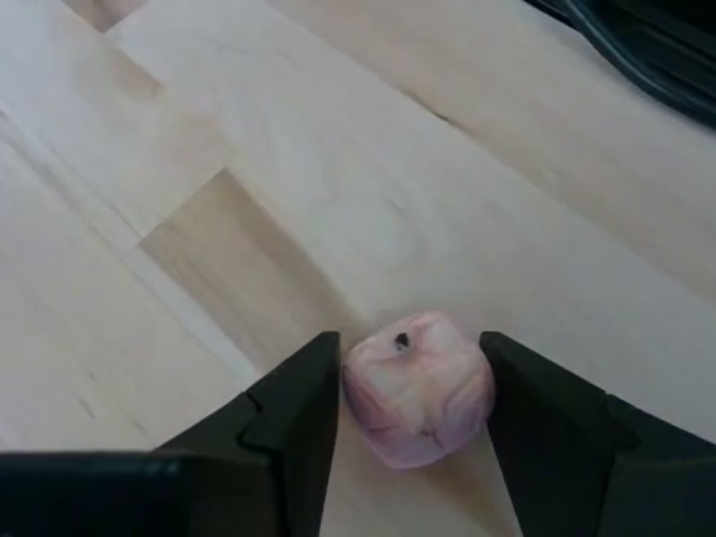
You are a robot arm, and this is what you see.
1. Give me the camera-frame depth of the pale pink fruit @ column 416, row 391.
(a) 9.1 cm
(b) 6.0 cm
(a)
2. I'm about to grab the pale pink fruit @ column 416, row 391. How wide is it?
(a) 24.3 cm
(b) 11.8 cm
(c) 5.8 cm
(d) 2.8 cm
(d)
